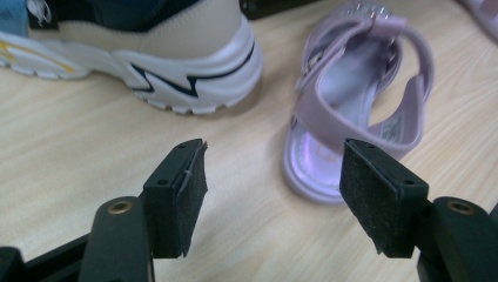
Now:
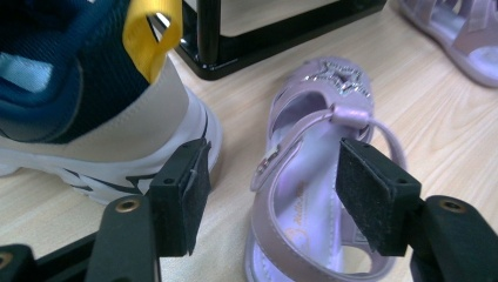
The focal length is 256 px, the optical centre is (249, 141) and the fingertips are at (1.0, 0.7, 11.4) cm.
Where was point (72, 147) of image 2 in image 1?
[149, 38]
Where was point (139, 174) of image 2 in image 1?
[198, 74]
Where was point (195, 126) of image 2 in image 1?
[246, 40]
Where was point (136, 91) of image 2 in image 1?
out of view
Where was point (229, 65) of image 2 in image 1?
[267, 7]
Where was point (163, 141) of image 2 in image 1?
[222, 44]
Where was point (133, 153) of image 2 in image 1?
[197, 50]
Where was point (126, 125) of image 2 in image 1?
[199, 17]
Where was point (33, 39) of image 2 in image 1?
out of view
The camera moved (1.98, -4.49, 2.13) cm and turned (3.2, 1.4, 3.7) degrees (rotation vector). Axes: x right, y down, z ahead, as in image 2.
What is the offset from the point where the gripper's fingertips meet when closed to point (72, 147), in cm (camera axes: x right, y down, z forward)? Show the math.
In image 1: (149, 38)
Lens distortion: small
Without the rotation = (149, 38) rotated by (-3.2, -1.4, -3.7) degrees = (138, 60)
Parallax in y = 60 - 147 = -87 px
Pixels from centre = 60 - 141 = -81 px
Depth = (focal length × move down - pixels from centre × move ahead) / parallax = (256 × (-4.49) - (-81) × 2.13) / (-87) = (-1149.44 - (-172.53)) / (-87) = -976.91 / (-87) = 11.2 cm
Right of the camera = (x - centre x) × depth / focal length = (72 - 249) × 11.2 / 256 = -7.7 cm
Down from the camera = (y - centre y) × depth / focal length = (147 - 141) × 11.2 / 256 = 0.3 cm
Offset = (right, down, depth) - fingertips = (-7.7, 0.3, 11.2) - (1.0, 0.7, 11.4) = (-8.7, -0.4, -0.2) cm
Between the fingers? no
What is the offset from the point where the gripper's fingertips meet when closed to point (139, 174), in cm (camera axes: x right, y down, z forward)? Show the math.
In image 1: (198, 74)
Lens distortion: small
Without the rotation = (198, 74) rotated by (-3.2, -1.4, -3.7) degrees = (188, 92)
Parallax in y = 92 - 174 = -82 px
Pixels from centre = 92 - 141 = -49 px
Depth = (focal length × move down - pixels from centre × move ahead) / parallax = (256 × (-4.49) - (-49) × 2.13) / (-82) = (-1149.44 - (-104.37)) / (-82) = -1045.07 / (-82) = 12.7 cm
Right of the camera = (x - centre x) × depth / focal length = (139 - 249) × 12.7 / 256 = -5.5 cm
Down from the camera = (y - centre y) × depth / focal length = (174 - 141) × 12.7 / 256 = 1.6 cm
Offset = (right, down, depth) - fingertips = (-5.5, 1.6, 12.7) - (1.0, 0.7, 11.4) = (-6.5, 0.9, 1.3) cm
Between the fingers? no
